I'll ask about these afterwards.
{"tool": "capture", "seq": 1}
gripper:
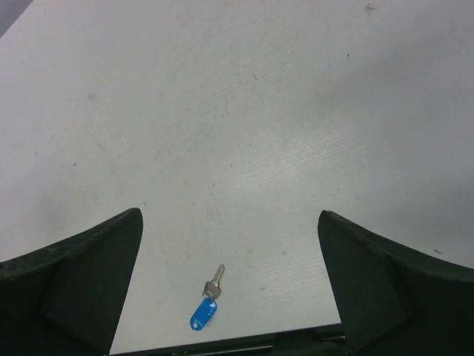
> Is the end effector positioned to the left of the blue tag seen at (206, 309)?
No
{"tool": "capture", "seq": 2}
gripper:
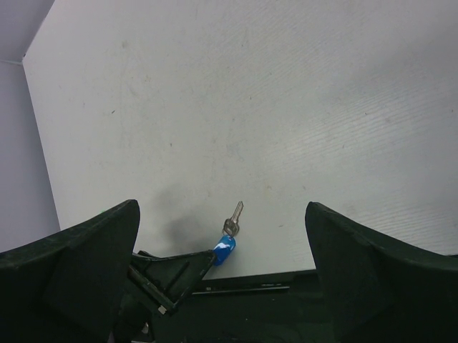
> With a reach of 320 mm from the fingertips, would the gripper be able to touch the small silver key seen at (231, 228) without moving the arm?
Yes
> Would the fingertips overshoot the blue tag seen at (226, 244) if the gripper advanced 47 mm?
No
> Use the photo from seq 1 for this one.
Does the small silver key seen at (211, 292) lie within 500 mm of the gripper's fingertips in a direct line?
Yes
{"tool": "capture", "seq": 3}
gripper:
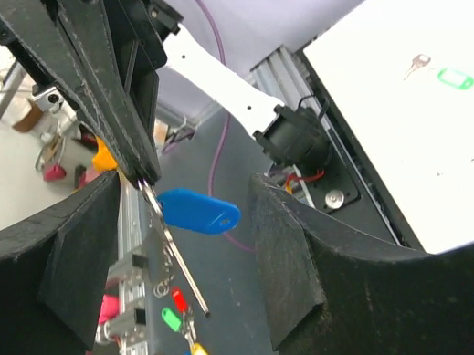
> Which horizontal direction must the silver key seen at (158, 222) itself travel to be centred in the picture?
Right
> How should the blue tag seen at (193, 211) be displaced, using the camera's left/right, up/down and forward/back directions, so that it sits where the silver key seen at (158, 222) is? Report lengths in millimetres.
Left 14 mm, down 2 mm and back 10 mm
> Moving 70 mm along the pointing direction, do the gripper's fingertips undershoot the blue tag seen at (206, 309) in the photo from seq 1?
No
